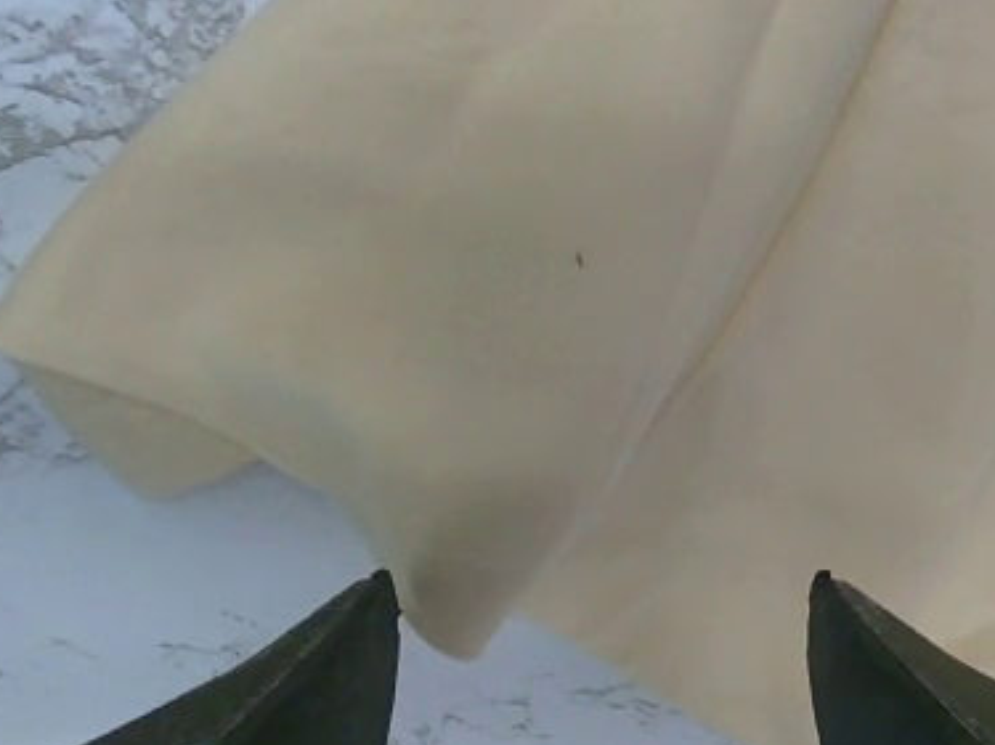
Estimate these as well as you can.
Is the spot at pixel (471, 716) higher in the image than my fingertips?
no
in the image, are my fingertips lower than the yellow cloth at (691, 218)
yes
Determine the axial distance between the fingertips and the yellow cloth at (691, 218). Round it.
7 cm
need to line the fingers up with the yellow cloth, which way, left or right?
right
